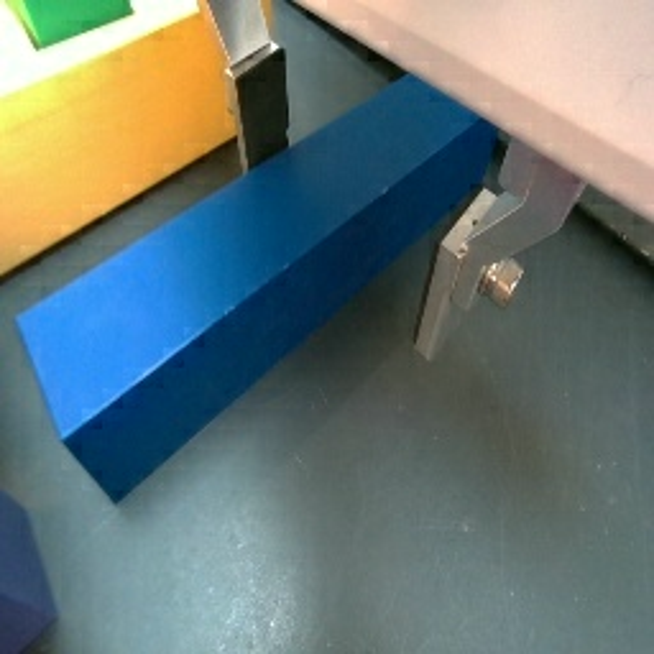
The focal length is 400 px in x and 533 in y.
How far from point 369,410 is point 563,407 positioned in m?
0.074

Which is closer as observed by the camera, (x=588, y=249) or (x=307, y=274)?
(x=307, y=274)

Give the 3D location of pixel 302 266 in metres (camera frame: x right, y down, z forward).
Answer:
(-0.006, -0.015, 0.132)

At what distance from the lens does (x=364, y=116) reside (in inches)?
6.50

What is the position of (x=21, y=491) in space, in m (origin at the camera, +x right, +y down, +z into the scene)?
(-0.096, 0.040, 0.127)

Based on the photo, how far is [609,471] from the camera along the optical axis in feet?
0.454

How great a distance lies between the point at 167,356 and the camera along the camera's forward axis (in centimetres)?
11.0

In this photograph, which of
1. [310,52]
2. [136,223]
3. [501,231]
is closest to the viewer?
[501,231]

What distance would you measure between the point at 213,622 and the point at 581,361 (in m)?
0.152

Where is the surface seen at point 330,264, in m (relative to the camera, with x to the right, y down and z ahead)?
(0.004, -0.017, 0.144)

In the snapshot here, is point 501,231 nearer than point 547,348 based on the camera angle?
Yes

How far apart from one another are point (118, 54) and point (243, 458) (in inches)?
4.94

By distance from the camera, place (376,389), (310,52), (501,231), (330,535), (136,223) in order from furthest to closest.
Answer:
(310,52)
(136,223)
(376,389)
(330,535)
(501,231)

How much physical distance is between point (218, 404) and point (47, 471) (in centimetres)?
5.8

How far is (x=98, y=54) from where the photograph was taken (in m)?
0.149

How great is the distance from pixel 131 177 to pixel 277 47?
0.081m

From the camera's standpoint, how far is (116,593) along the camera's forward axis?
0.379 ft

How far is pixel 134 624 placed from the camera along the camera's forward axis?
0.368 feet

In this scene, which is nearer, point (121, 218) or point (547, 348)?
point (547, 348)

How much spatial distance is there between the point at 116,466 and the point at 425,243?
14.2 centimetres

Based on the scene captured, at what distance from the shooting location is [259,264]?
126mm

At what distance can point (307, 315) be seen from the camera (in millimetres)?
151

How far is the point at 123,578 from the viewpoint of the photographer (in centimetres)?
11.7
